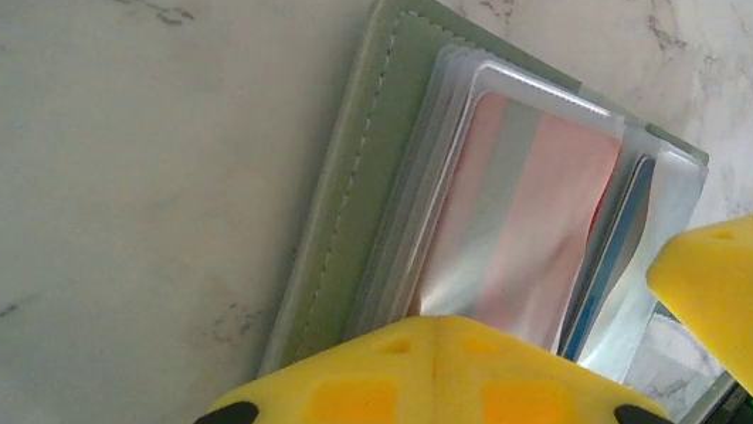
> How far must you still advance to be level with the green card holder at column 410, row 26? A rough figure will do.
0.01 m
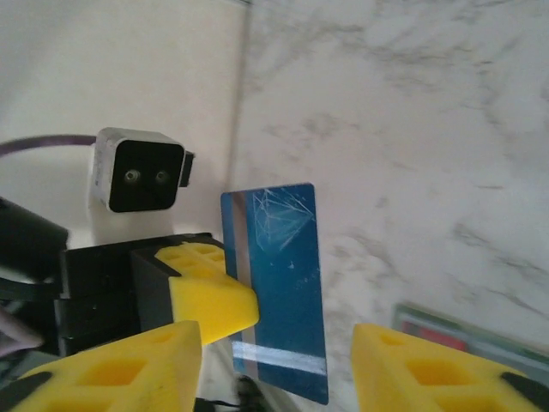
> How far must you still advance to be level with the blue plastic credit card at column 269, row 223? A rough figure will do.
0.05 m
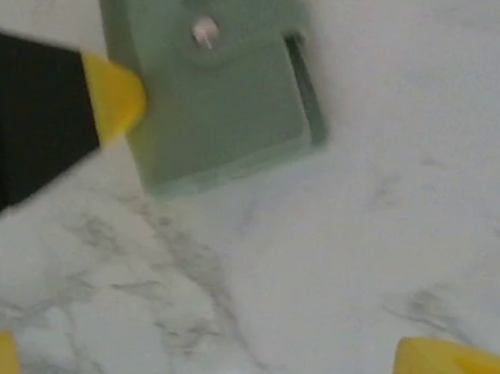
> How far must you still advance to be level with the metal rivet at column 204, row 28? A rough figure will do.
0.16 m
